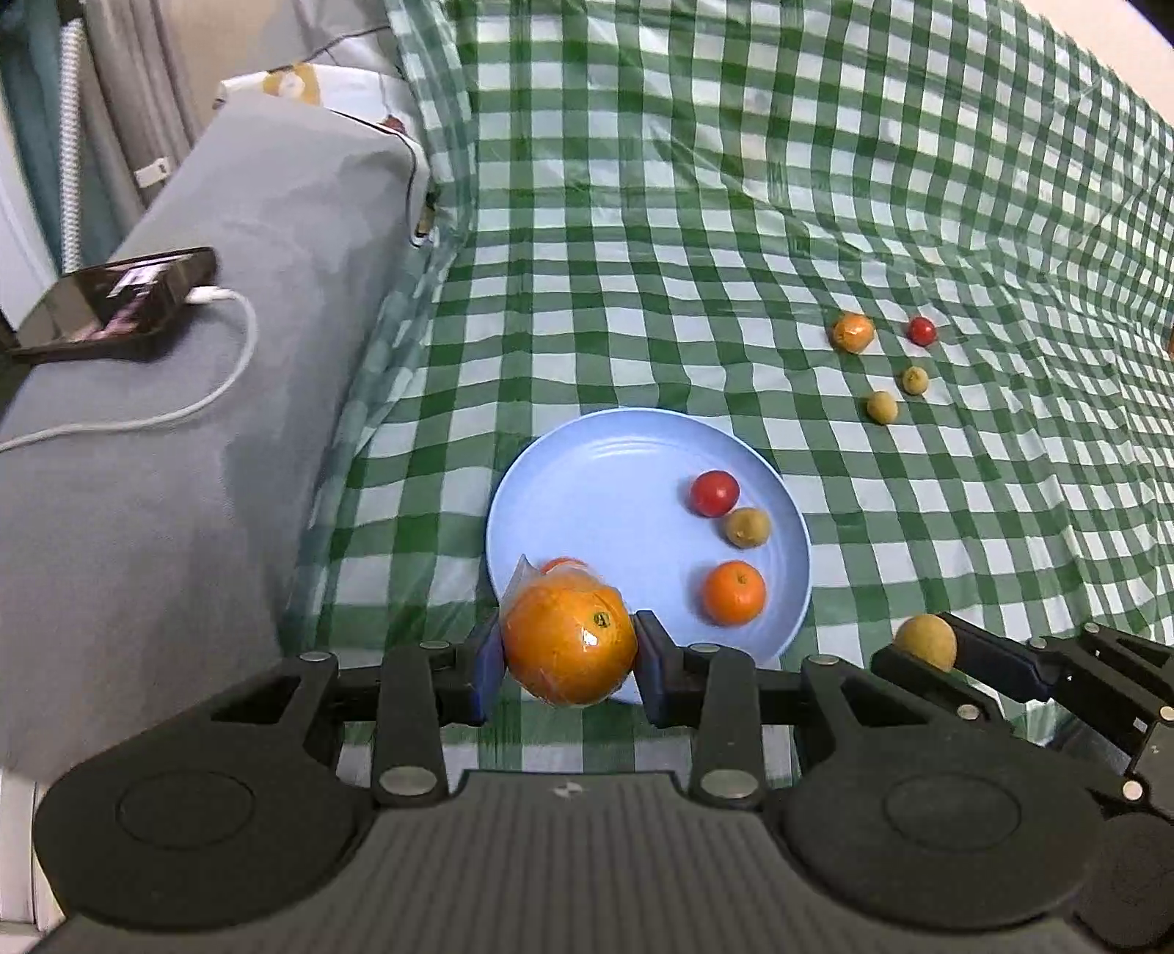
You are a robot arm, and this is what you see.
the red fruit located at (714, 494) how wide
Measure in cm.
In reality, the red fruit located at (714, 494) is 3.2 centimetres wide.
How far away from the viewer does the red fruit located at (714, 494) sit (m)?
The estimated depth of the red fruit located at (714, 494) from the camera is 0.335 metres.
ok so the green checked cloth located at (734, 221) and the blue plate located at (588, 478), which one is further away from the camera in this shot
Comparing the green checked cloth located at (734, 221) with the blue plate located at (588, 478), the object at greater depth is the green checked cloth.
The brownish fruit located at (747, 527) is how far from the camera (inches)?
From where the picture was taken, the brownish fruit located at (747, 527) is about 12.7 inches away.
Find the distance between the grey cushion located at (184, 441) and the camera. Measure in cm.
The grey cushion located at (184, 441) lies at roughly 20.2 centimetres from the camera.
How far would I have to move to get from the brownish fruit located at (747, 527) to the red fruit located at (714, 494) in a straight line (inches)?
Measured in 3D, the distance from the brownish fruit located at (747, 527) to the red fruit located at (714, 494) is 1.2 inches.
